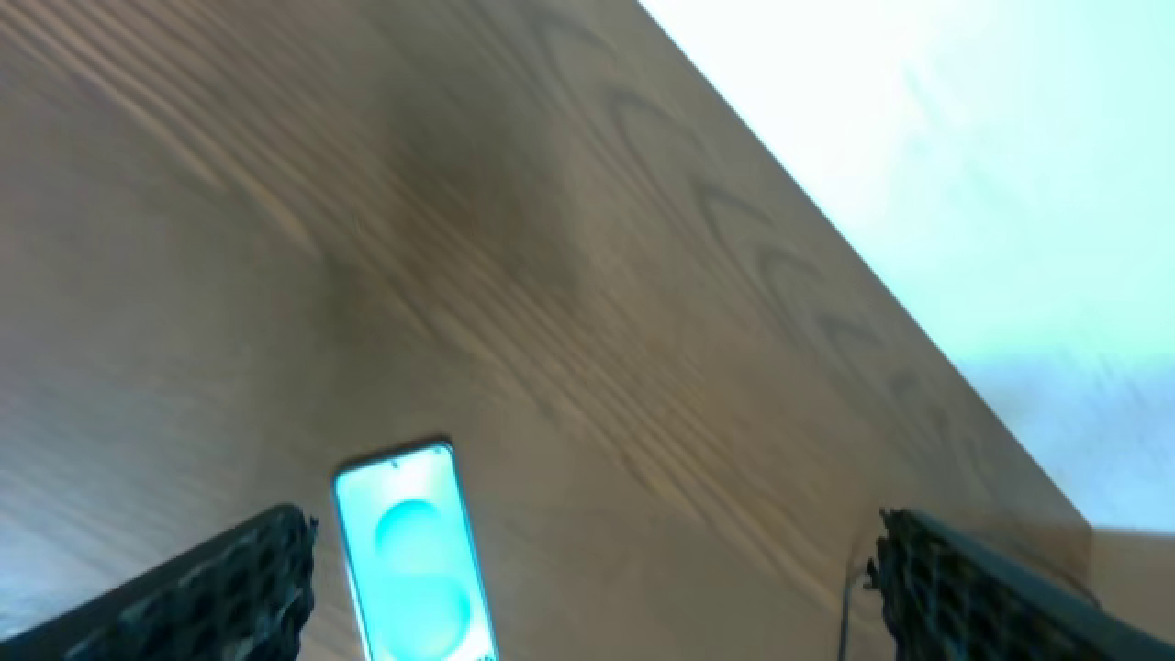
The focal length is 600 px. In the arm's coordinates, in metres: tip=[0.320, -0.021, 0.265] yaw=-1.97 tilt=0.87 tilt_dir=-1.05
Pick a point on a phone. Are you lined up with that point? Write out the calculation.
Phone: at (417, 590)
Going straight down, the gripper lands at: (287, 473)
Gap right in the picture ≈ 0.072 m
Gap up in the picture ≈ -0.065 m
Picture right, in the arm's axes = (cos(yaw), sin(yaw)) = (cos(-1.97), sin(-1.97)) = (-0.389, -0.921)
Picture up, in the arm's axes = (-sin(yaw), cos(yaw)) = (0.921, -0.389)
Move = gap right × picture right + gap up × picture up = 0.072 × (-0.389, -0.921) + (-0.065) × (0.921, -0.389) = (-0.088, -0.041) m
Goal = tip + move = (0.320, -0.021) + (-0.088, -0.041) = (0.232, -0.062) m
Length of the move = √((-0.088)² + (-0.041)²) = 0.097 m
Lined up (within 0.02 m)? 0.097 ≥ 0.02, so no
